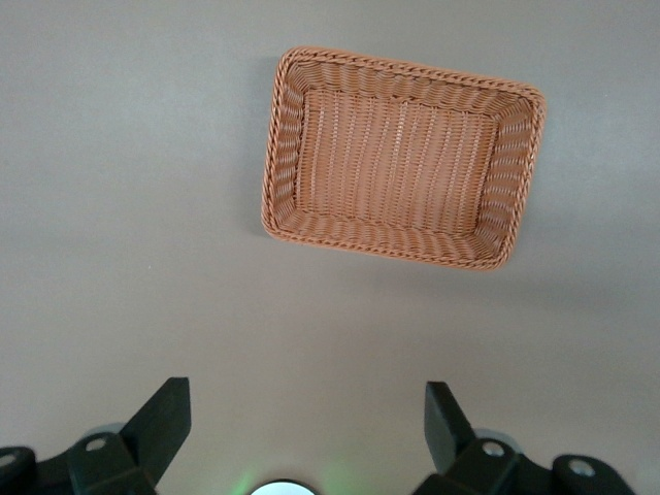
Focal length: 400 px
Find the distance between the spot at x=372, y=309 and the camera. (Unit: millimeters)
621 mm
What is the distance between the camera and the spot at x=10, y=153 (millimeters)?
567 mm
Guess how far the spot at x=525, y=481 is from the lens. (Unit: millimeters)
100 mm
If I'm looking through this camera, how far away is the spot at x=95, y=146 (millimeters)?
566 mm
what is distance of the spot at x=535, y=421 to the camera
(Unit: millimeters)
665 mm
Could you tell me how far apart the spot at x=535, y=421 and the spot at x=10, y=153 really are (millimeters)?
912 mm
Depth reading at the spot at x=550, y=323 (millimeters)?
628 mm
What distance is there between the spot at x=372, y=309 and the spot at x=525, y=481 (millimeters)?
523 mm
